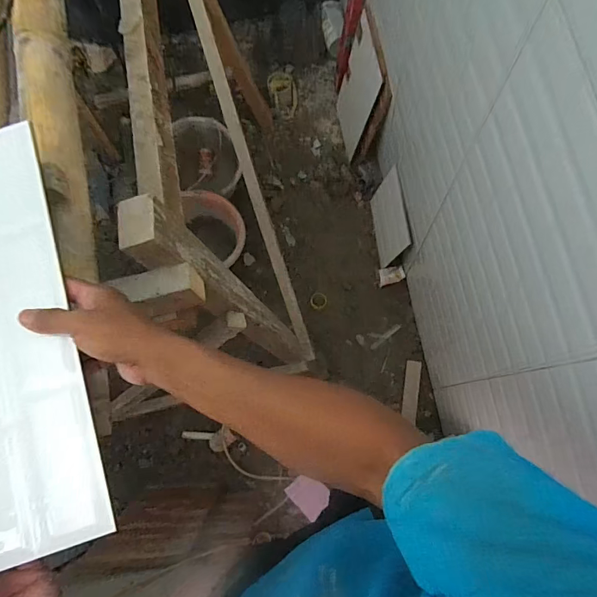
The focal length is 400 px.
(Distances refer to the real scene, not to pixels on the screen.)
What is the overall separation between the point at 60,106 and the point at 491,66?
58.9cm

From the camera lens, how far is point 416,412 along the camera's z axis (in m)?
1.260

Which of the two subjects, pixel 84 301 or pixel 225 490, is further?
pixel 225 490

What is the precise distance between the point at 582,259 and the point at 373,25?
1014 mm

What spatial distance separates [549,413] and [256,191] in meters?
0.750

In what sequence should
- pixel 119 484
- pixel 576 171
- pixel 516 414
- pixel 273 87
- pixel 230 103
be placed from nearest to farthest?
pixel 576 171 → pixel 516 414 → pixel 230 103 → pixel 119 484 → pixel 273 87

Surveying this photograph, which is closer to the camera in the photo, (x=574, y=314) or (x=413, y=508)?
(x=413, y=508)

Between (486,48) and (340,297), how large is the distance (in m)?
0.890

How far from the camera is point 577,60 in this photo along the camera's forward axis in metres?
0.419

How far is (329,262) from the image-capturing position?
4.631 feet

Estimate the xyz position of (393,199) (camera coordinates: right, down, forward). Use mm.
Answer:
(296, -299, 1237)

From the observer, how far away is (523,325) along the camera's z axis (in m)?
0.622

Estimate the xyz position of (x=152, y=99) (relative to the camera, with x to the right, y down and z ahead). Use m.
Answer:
(-0.219, -0.303, 0.668)

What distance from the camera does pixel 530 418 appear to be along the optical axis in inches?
25.28

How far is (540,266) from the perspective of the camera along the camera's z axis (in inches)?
21.57

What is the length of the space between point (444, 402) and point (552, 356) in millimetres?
629

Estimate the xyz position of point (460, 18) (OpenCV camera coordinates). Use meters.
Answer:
(0.268, -0.456, 0.674)

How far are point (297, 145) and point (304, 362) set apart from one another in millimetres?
851

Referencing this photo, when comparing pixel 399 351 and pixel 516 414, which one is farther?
pixel 399 351

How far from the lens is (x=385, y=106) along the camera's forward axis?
3.994 feet

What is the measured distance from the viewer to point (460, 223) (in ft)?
2.680

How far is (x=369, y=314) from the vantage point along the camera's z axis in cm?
137.4

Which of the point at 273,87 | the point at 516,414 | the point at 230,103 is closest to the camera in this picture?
the point at 516,414
